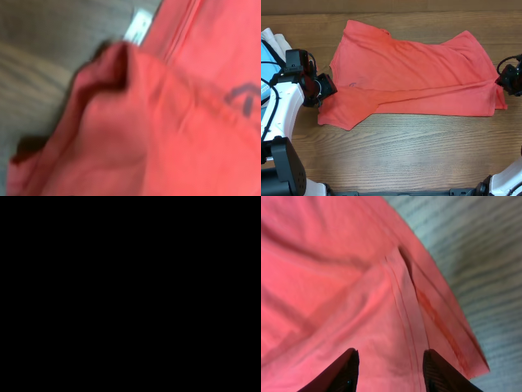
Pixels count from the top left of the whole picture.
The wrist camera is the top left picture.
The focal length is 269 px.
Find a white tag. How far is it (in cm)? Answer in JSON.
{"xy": [139, 25], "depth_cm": 16.1}
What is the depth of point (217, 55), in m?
0.180
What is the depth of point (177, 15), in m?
0.166
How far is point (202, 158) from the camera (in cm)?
19.2
